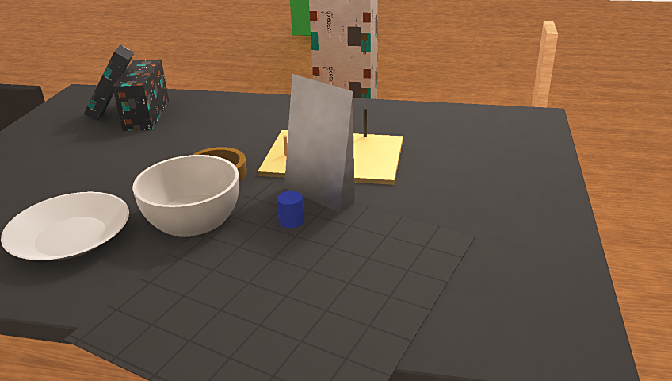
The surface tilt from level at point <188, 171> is 79 degrees.
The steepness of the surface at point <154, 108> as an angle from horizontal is 90 degrees.
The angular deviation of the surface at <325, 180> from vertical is 11 degrees.
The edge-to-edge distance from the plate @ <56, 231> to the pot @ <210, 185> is 17 mm.
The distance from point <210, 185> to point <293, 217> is 157 mm.
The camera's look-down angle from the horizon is 31 degrees.
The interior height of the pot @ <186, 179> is 55 mm.
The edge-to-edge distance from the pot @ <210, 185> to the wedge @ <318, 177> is 79 mm.
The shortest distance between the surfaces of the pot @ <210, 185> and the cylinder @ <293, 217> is 55 mm.
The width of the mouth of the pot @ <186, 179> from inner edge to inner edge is 132 mm.
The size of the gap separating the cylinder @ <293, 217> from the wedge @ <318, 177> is 40 mm.
